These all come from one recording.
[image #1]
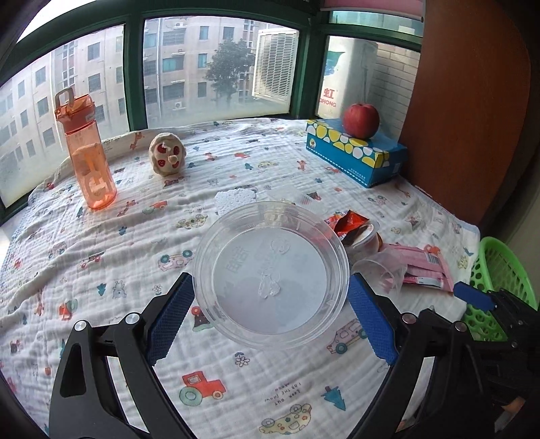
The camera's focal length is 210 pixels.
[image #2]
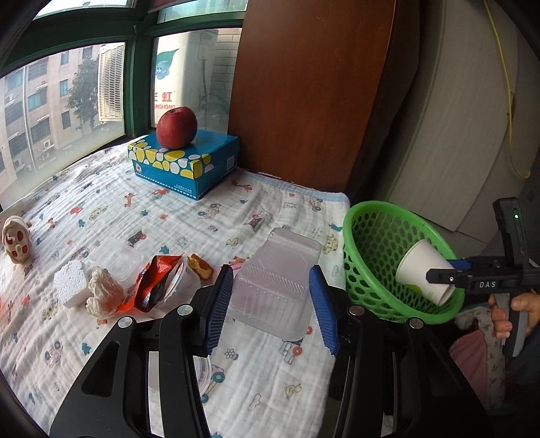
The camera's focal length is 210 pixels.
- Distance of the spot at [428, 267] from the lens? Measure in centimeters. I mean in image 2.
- About 21.2 cm
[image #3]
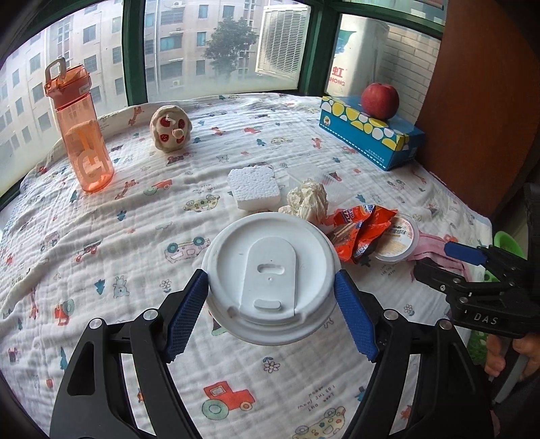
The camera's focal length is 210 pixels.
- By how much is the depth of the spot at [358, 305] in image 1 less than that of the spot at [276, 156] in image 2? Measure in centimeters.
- 36.1 cm
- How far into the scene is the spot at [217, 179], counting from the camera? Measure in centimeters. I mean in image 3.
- About 29.8 cm
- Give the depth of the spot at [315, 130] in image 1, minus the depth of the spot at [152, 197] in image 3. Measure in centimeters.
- 21.6 cm
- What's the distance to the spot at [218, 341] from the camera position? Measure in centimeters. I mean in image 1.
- About 17.4 cm
